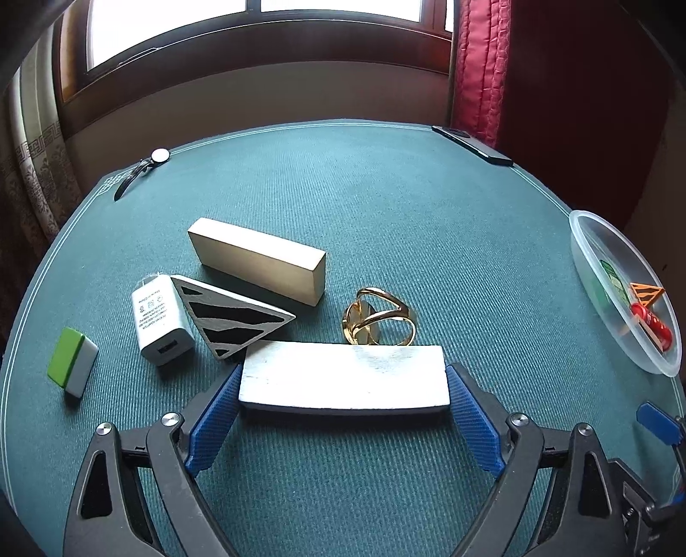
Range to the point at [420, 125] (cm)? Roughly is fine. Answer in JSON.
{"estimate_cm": 43}
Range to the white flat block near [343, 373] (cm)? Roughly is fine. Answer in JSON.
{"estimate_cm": 10}
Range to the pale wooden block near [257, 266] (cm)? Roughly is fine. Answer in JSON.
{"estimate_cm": 14}
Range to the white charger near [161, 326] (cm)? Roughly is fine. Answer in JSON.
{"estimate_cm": 11}
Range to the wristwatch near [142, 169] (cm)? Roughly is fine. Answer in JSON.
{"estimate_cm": 26}
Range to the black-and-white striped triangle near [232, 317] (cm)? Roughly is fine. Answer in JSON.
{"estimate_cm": 10}
